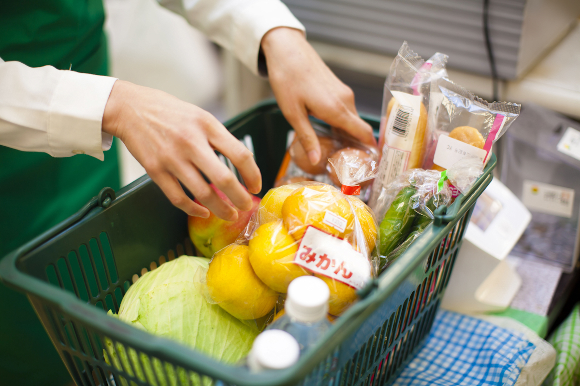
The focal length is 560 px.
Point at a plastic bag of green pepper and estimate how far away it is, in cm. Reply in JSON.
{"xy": [416, 203], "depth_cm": 62.0}
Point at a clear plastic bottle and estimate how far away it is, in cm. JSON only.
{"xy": [305, 311], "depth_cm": 46.1}
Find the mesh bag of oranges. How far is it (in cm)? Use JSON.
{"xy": [299, 245], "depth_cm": 54.3}
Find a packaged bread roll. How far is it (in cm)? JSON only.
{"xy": [405, 115], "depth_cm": 66.0}
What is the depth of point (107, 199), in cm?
60.1
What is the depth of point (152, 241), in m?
0.69
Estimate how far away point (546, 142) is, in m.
0.89
